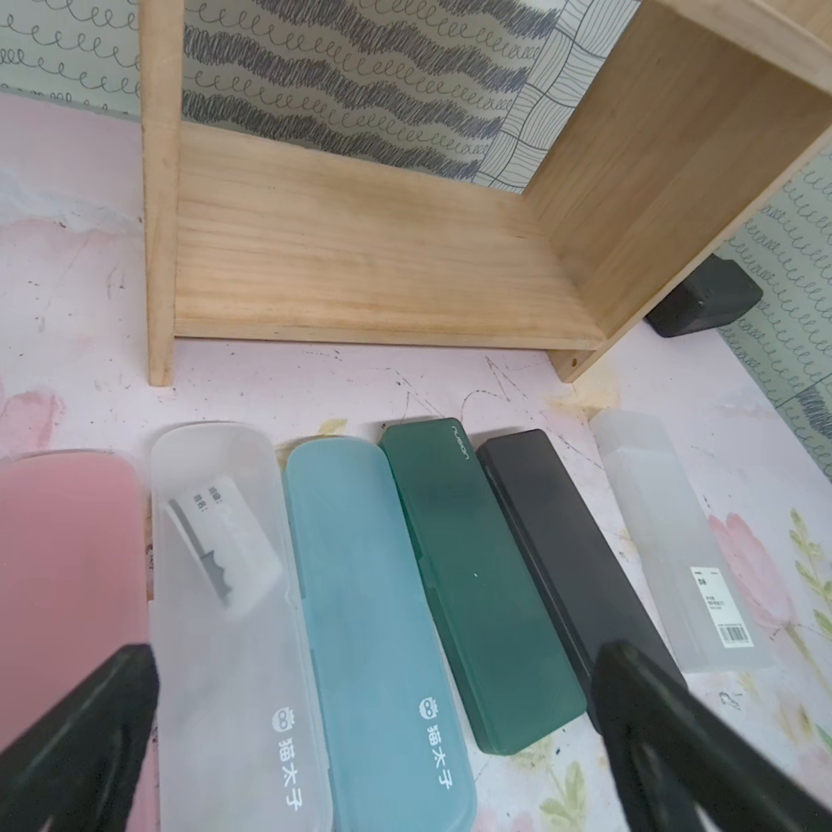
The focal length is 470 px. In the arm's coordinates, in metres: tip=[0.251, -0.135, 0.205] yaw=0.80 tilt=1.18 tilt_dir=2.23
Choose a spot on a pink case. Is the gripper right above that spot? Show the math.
Pink case: at (57, 573)
Spot straight below the gripper: (256, 752)
Gap right in the picture ≈ -0.108 m
Gap up in the picture ≈ 0.065 m
Picture right, in the arm's axes = (cos(yaw), sin(yaw)) = (cos(0.80), sin(0.80)) = (0.697, 0.717)
Picture up, in the arm's axes = (-sin(yaw), cos(yaw)) = (-0.717, 0.697)
Move = gap right * picture right + gap up * picture up = -0.108 * (0.697, 0.717) + 0.065 * (-0.717, 0.697) = (-0.122, -0.032) m
Goal = tip + move = (0.251, -0.135) + (-0.122, -0.032) = (0.129, -0.167) m
Distance to move = sqrt((-0.122)^2 + (-0.032)^2) = 0.126 m
Lined up (within 0.02 m)? 0.126 >= 0.02, so no
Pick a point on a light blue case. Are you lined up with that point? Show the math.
Light blue case: at (400, 772)
Spot straight below the gripper: (256, 752)
Gap right in the picture ≈ 0.073 m
Gap up in the picture ≈ -0.006 m
Picture right, in the arm's axes = (cos(yaw), sin(yaw)) = (cos(0.80), sin(0.80)) = (0.697, 0.717)
Picture up, in the arm's axes = (-sin(yaw), cos(yaw)) = (-0.717, 0.697)
Move = gap right * picture right + gap up * picture up = 0.073 * (0.697, 0.717) + (-0.006) * (-0.717, 0.697) = (0.055, 0.048) m
Goal = tip + move = (0.251, -0.135) + (0.055, 0.048) = (0.306, -0.087) m
Distance to move = sqrt(0.055^2 + 0.048^2) = 0.073 m
Lined up (within 0.02 m)? 0.073 >= 0.02, so no
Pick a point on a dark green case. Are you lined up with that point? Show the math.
Dark green case: at (516, 680)
Spot straight below the gripper: (256, 752)
Gap right in the picture ≈ 0.145 m
Gap up in the picture ≈ 0.036 m
Picture right, in the arm's axes = (cos(yaw), sin(yaw)) = (cos(0.80), sin(0.80)) = (0.697, 0.717)
Picture up, in the arm's axes = (-sin(yaw), cos(yaw)) = (-0.717, 0.697)
Move = gap right * picture right + gap up * picture up = 0.145 * (0.697, 0.717) + 0.036 * (-0.717, 0.697) = (0.075, 0.129) m
Goal = tip + move = (0.251, -0.135) + (0.075, 0.129) = (0.326, -0.006) m
Distance to move = sqrt(0.075^2 + 0.129^2) = 0.149 m
Lined up (within 0.02 m)? 0.149 >= 0.02, so no
